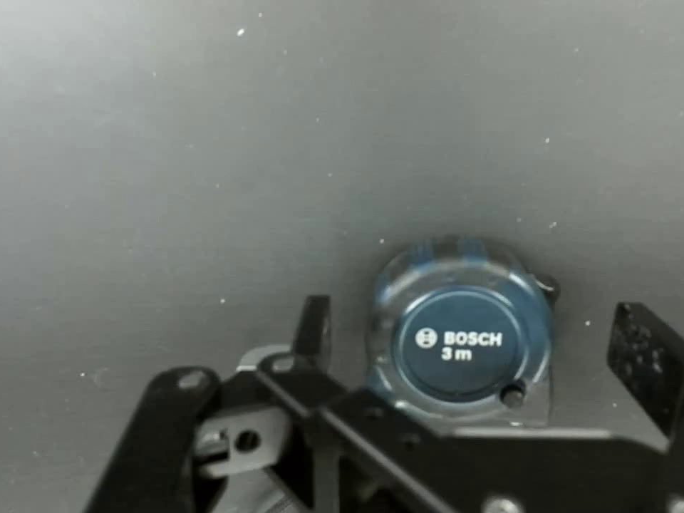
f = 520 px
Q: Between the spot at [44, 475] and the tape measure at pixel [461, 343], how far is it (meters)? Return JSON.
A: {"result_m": 0.192}
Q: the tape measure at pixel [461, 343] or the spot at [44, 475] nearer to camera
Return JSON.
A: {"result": "tape measure at pixel [461, 343]"}
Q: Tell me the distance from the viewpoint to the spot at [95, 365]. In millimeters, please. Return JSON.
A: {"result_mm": 216}
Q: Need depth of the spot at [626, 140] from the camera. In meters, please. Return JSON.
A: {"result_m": 0.170}
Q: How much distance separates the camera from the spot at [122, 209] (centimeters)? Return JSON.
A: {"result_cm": 19.8}
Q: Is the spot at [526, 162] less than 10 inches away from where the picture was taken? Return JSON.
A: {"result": true}
